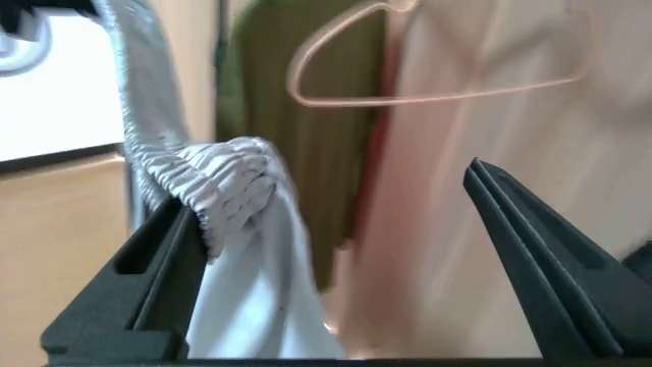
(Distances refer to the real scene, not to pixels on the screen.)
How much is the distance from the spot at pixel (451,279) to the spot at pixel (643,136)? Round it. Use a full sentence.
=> In the real scene, the spot at pixel (451,279) and the spot at pixel (643,136) are separated by 37cm, point to point.
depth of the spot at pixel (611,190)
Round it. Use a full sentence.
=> The range from the camera to the spot at pixel (611,190) is 42cm.
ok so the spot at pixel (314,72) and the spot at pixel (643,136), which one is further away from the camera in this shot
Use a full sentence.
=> Of the spot at pixel (314,72) and the spot at pixel (643,136), the more remote from the camera is the spot at pixel (314,72).
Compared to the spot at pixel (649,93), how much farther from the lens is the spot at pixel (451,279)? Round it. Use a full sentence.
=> Along the optical axis, the spot at pixel (451,279) is offset behind the spot at pixel (649,93) by 27cm.
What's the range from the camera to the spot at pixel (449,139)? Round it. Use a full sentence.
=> The range from the camera to the spot at pixel (449,139) is 54cm.
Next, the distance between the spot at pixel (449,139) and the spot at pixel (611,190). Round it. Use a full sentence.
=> The vector from the spot at pixel (449,139) to the spot at pixel (611,190) has a length of 22cm.
